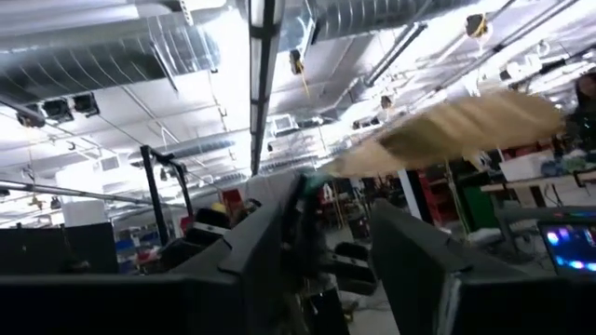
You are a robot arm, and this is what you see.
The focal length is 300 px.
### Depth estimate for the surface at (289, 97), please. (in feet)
approx. 14.7 ft

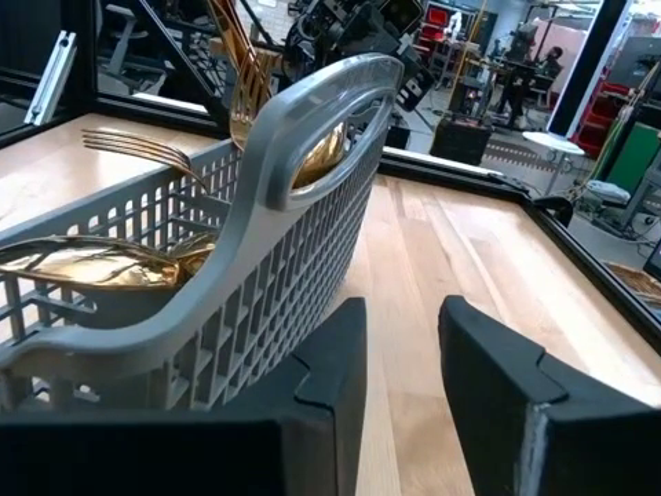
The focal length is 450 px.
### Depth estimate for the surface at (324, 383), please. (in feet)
approx. 0.2 ft

